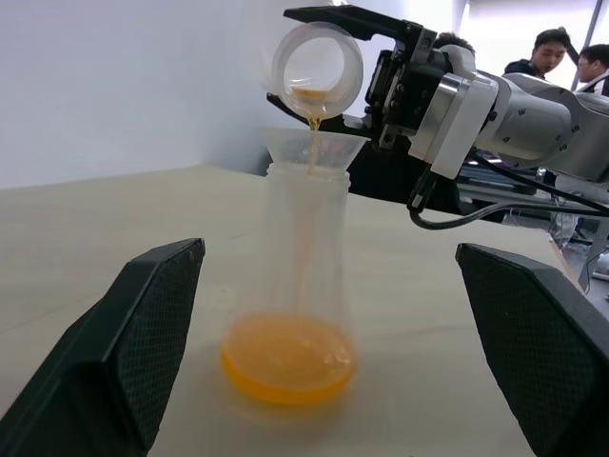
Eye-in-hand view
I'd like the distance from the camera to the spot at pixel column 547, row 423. 6.6 cm.
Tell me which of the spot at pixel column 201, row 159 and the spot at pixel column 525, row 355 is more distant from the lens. The spot at pixel column 201, row 159.
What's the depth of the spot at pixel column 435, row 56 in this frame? 22.6 cm.
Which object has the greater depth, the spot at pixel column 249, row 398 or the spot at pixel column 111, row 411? The spot at pixel column 249, row 398.
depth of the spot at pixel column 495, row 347 8.1 cm.
